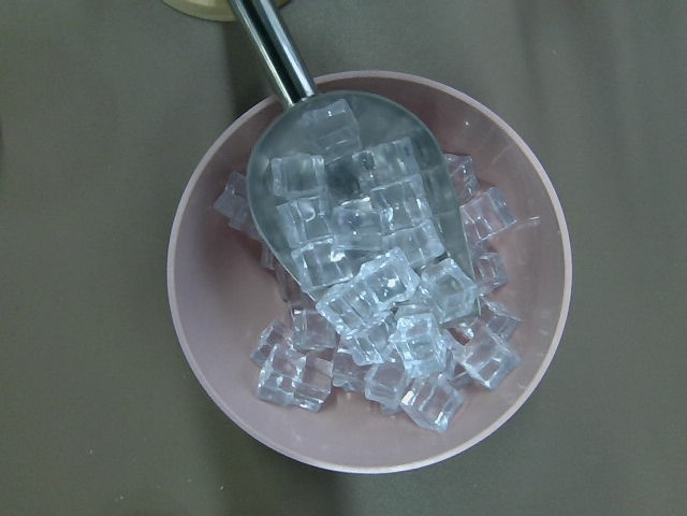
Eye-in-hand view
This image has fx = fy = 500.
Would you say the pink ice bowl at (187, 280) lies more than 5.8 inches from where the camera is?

yes

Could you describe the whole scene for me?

A round pink bowl holding clear, ice-like cubes sits on a plain grey-brown surface, seen from above. A shiny metal scoop rests in the bowl with many of the cubes in it, its handle pointing over the rim toward the top of the photo. Part of a pale yellowish object shows at the top edge.

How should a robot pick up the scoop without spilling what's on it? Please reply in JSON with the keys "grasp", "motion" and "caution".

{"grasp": "Close the gripper firmly around the metal handle where it sticks out past the bowl's rim", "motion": "Lift slowly straight up, keeping the scoop level or its open front tipped slightly up", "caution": "Avoid knocking the bowl's rim, and expect loose cubes to slide off the open front"}

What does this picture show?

It shows a metal scoop resting in a pink bowl of clear, ice-like cubes on a grey-brown surface.

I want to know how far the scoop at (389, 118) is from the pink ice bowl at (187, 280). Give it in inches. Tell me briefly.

Roughly 5.2 inches in a straight line.

